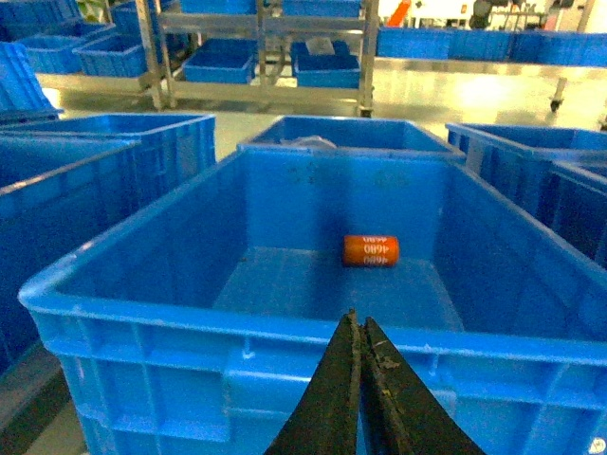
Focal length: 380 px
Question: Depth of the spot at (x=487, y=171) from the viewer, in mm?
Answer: 725 mm.

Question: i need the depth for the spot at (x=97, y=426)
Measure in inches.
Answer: 8.3 in.

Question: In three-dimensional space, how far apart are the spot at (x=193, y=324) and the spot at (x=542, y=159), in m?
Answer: 0.575 m.

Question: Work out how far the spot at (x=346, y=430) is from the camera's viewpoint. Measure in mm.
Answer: 61 mm.

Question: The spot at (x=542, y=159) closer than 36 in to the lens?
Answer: Yes.

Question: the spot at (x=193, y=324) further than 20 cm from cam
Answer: No.

